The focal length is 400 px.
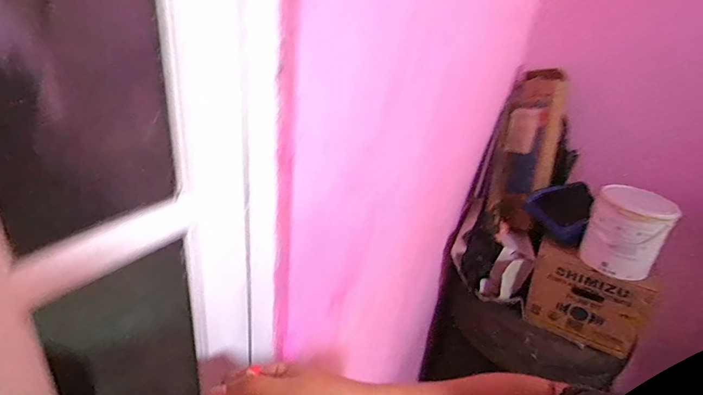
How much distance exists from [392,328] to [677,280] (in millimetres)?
830

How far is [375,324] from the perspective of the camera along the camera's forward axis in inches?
55.29

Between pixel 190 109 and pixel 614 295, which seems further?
pixel 614 295

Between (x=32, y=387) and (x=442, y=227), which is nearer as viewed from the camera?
(x=32, y=387)

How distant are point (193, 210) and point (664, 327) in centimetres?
129.3

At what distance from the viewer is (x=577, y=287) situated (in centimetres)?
119.0

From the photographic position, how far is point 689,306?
107.8 centimetres

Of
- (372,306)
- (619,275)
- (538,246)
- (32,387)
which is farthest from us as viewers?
(372,306)

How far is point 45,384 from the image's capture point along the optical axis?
0.28 m

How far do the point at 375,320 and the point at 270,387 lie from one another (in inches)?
44.57

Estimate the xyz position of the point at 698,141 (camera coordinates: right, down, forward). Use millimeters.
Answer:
(979, -157, 1138)

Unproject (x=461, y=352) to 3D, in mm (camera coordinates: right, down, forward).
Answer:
(379, 535, 1392)

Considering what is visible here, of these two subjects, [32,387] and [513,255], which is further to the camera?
[513,255]

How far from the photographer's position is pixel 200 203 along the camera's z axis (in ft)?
1.15

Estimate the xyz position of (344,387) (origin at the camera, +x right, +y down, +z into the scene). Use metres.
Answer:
(-0.006, 0.160, 0.339)

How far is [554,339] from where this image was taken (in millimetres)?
1264

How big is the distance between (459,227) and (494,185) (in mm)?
234

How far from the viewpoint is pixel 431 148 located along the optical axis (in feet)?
4.88

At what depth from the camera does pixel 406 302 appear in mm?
1399

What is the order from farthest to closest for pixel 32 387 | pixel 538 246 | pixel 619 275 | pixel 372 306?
pixel 372 306, pixel 538 246, pixel 619 275, pixel 32 387

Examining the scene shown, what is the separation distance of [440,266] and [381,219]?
258mm

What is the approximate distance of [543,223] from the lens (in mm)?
1260

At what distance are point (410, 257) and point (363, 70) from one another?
0.65m
